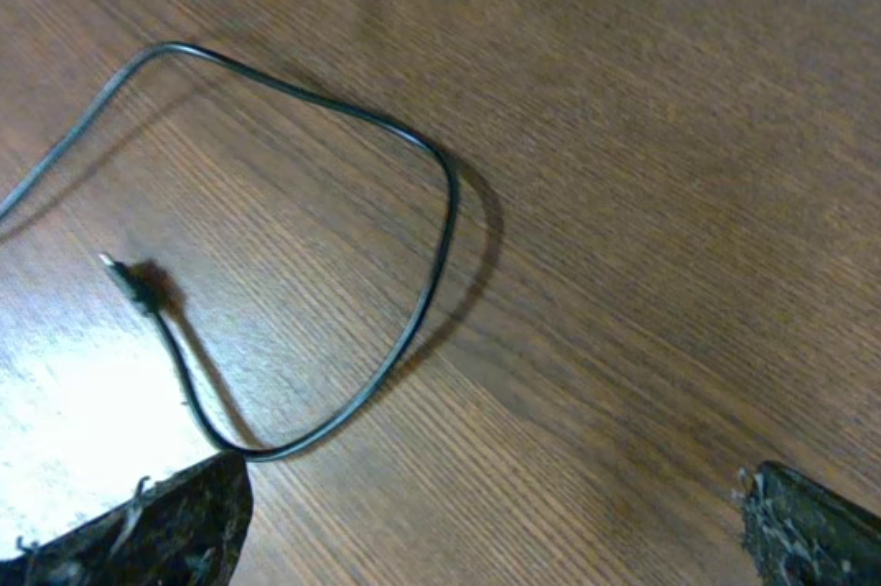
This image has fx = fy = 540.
fingertips to the small plug at 134,287 along approach axis - 0.089 m
the small plug at 134,287 lateral side - left
